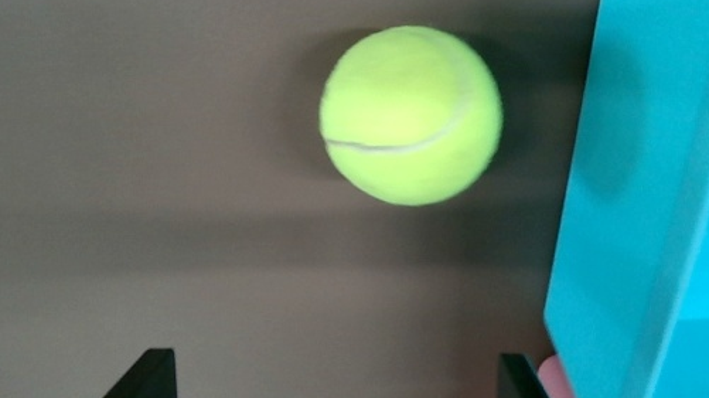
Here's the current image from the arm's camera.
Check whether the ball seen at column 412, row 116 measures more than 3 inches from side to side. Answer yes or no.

no

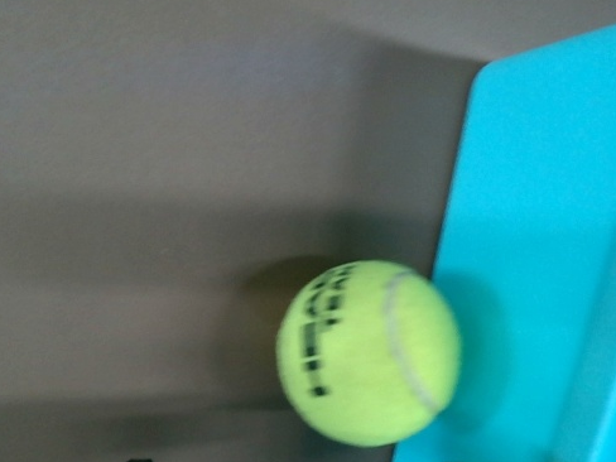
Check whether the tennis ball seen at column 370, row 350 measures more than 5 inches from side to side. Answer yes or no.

no

